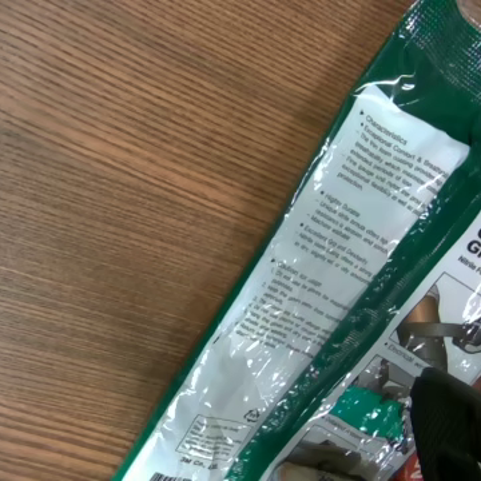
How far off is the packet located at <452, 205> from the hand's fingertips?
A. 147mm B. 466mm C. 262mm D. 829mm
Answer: A
